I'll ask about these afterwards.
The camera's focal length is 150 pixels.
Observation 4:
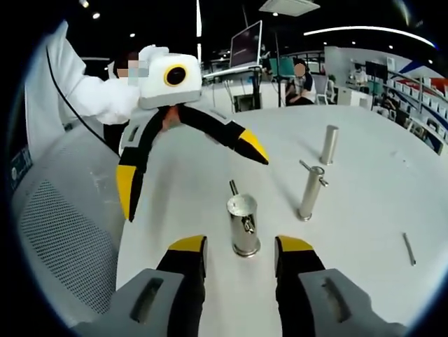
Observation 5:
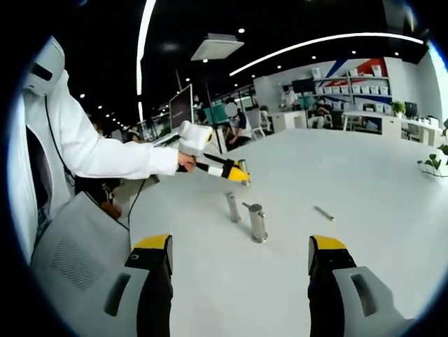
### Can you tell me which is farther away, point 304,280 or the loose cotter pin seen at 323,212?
the loose cotter pin seen at 323,212

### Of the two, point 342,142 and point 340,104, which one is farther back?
point 340,104

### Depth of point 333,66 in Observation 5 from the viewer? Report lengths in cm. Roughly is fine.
325 centimetres

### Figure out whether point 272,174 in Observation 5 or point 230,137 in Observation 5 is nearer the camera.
point 272,174 in Observation 5

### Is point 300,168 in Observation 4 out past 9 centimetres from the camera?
yep

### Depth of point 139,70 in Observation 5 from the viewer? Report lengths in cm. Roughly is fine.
234 centimetres

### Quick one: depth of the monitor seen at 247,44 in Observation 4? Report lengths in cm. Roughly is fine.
53 centimetres

